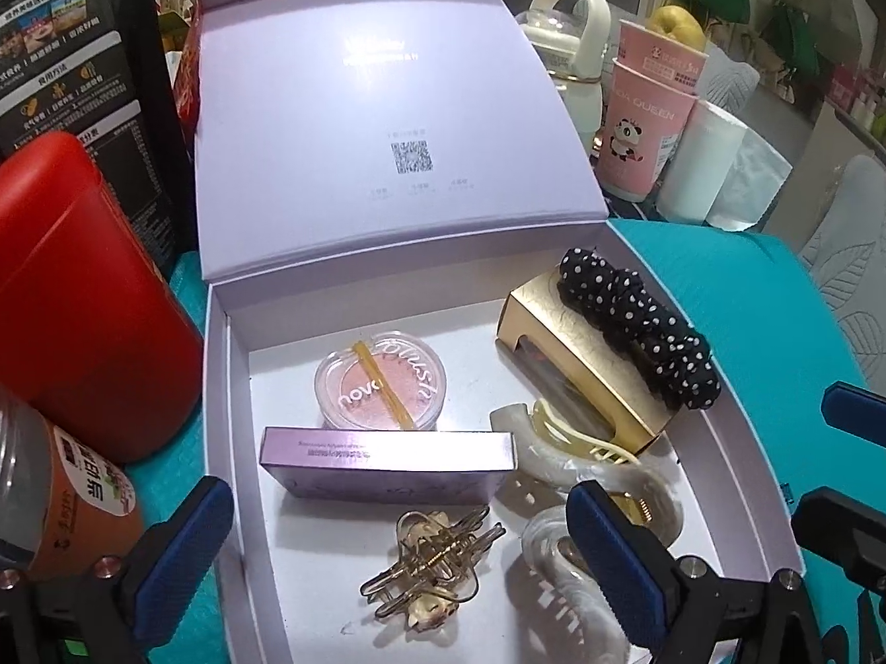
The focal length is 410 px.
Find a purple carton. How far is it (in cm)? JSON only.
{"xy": [390, 464], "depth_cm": 13.1}
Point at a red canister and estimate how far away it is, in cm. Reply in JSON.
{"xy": [54, 306], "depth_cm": 10.7}
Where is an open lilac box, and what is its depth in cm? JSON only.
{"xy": [240, 417], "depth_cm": 17.6}
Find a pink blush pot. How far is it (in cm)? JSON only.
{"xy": [371, 391], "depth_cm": 16.5}
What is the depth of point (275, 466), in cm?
13.2
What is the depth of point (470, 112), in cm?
19.4
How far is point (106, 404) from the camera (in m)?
0.144
